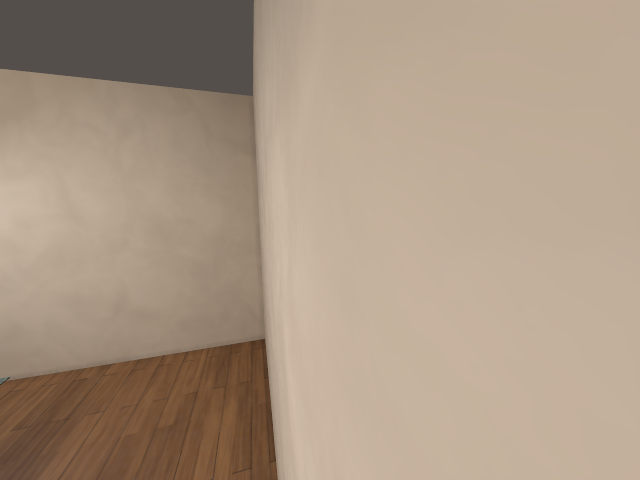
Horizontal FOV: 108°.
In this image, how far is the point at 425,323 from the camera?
81 mm

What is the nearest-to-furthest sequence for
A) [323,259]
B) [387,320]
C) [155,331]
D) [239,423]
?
[387,320], [323,259], [239,423], [155,331]

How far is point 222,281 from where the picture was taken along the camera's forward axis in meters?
2.447

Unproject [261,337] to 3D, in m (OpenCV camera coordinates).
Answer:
(-0.675, 1.125, 2.690)

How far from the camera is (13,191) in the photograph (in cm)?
186.2

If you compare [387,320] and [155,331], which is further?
[155,331]

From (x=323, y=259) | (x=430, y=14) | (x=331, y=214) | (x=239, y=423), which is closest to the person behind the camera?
(x=430, y=14)

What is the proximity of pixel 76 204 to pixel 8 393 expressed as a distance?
1688 millimetres

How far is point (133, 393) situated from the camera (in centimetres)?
196.8

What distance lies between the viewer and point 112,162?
199.9 cm

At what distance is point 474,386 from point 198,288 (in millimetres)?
2702

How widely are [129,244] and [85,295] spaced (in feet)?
1.993

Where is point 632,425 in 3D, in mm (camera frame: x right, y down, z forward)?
(49, 29, 37)

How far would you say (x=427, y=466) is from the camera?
0.277 feet

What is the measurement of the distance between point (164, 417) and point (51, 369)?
55.13 inches

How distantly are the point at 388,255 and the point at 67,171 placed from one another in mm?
2856

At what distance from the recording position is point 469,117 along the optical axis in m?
0.061

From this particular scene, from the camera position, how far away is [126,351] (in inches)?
91.44

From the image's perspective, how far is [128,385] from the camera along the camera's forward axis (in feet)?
6.722

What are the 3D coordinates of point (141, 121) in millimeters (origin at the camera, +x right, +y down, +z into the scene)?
(-1530, -1016, 1999)

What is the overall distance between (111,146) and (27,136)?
1.775 ft

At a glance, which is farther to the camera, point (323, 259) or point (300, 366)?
point (300, 366)

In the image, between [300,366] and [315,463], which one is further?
[300,366]
